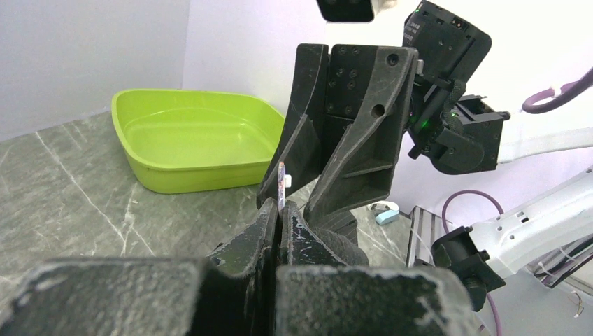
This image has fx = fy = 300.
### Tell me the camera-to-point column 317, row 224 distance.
I'd estimate 17.1 centimetres.

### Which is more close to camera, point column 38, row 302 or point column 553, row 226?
Point column 38, row 302 is closer.

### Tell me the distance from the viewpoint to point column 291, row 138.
It's 19.9 centimetres away.

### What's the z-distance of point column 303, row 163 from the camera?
Somewhere near 21.4 centimetres.

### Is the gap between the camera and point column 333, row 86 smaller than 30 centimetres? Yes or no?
Yes.

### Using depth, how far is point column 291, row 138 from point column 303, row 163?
My estimate is 2.4 centimetres.

